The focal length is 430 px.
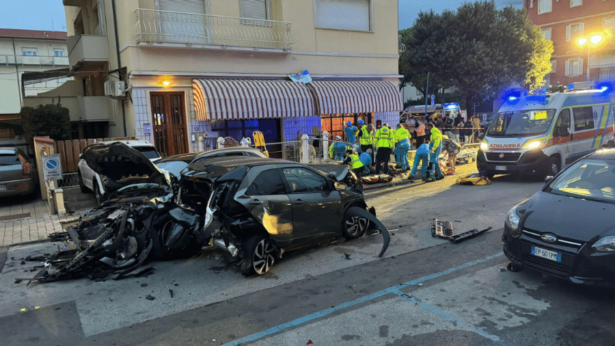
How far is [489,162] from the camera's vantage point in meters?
12.6

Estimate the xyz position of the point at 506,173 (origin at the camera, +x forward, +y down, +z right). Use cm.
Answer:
(1262, 1, 584)

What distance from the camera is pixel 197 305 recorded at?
5.04m

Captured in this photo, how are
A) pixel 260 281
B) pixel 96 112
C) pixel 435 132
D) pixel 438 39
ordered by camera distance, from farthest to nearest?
1. pixel 438 39
2. pixel 96 112
3. pixel 435 132
4. pixel 260 281

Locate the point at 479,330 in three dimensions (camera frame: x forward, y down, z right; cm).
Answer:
(419, 154, 168)

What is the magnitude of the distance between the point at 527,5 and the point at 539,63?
16.2 metres

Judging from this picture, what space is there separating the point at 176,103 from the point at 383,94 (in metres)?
8.61

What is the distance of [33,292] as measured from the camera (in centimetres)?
559

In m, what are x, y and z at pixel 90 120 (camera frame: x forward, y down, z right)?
(16.91, -2.09, -8.56)

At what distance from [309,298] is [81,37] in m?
14.7

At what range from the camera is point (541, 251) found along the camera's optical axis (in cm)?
484

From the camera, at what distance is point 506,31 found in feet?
105

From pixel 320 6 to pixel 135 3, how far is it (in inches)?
283

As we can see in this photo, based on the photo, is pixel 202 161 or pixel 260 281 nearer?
pixel 260 281

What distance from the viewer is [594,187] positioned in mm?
5648

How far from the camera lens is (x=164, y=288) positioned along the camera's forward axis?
5.60 metres

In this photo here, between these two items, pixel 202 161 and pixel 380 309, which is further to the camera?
pixel 202 161

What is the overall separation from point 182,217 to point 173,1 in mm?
10699

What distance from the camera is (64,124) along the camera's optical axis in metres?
14.5

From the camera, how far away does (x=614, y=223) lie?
15.1 ft

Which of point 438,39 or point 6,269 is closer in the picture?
point 6,269

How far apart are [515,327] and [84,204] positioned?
33.6 ft

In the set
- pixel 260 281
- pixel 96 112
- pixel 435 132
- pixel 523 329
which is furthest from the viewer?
pixel 96 112
